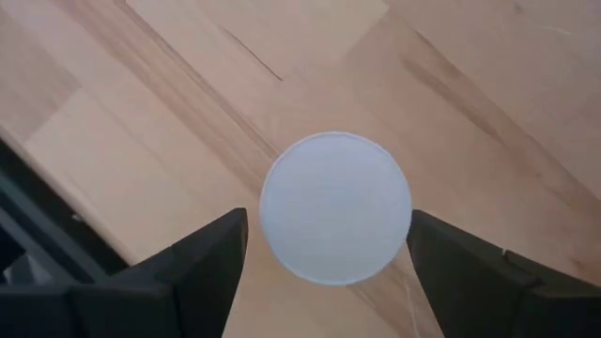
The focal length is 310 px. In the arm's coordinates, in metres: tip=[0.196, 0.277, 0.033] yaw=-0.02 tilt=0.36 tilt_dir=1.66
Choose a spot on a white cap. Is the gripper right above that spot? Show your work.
White cap: at (334, 214)
Spot straight below the gripper: (329, 222)
Error right in the image ≈ 0.001 m
Error up in the image ≈ 0.004 m
Image right, in the arm's axes = (cos(yaw), sin(yaw)) = (cos(-0.02), sin(-0.02)) = (1.000, -0.020)
Image up, in the arm's axes = (-sin(yaw), cos(yaw)) = (0.020, 1.000)
Move = error right × image right + error up × image up = 0.001 × (1.000, -0.020) + 0.004 × (0.020, 1.000) = (0.001, 0.004) m
Goal = tip + move = (0.196, 0.277) + (0.001, 0.004) = (0.197, 0.281) m
Length of the move = √(0.001² + 0.004²) = 0.004 m
Lined up (within 0.02 m)? 0.004 < 0.02, so yes
